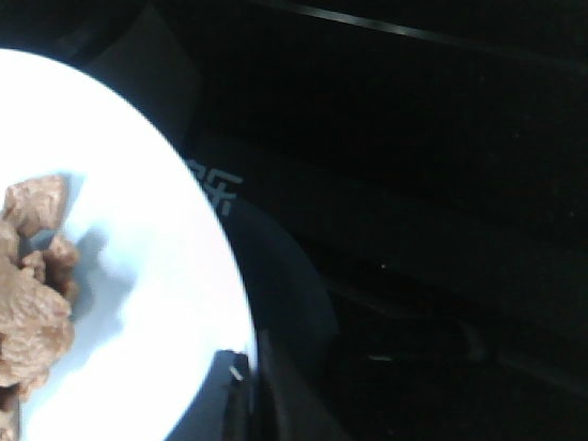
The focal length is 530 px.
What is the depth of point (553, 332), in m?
0.150
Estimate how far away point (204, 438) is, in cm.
7.9
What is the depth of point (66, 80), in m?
0.126
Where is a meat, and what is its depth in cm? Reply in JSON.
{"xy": [33, 202], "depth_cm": 14.4}
